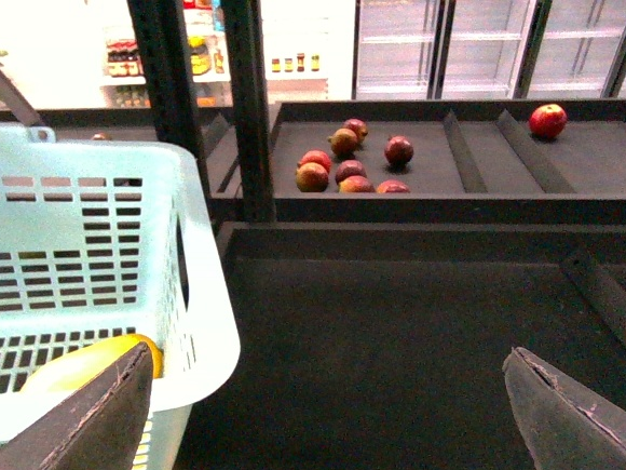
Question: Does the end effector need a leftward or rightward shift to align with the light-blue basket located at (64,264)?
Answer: The light-blue basket located at (64,264)? left.

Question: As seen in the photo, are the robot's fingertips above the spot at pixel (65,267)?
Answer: No.

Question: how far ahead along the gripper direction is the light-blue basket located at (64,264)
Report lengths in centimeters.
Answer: It's 27.4cm.

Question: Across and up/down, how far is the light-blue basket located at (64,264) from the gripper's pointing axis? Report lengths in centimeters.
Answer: Move 22.7cm to the left and 13.3cm down.

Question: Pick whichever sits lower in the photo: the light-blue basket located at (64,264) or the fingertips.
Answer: The fingertips are lower in the photo.

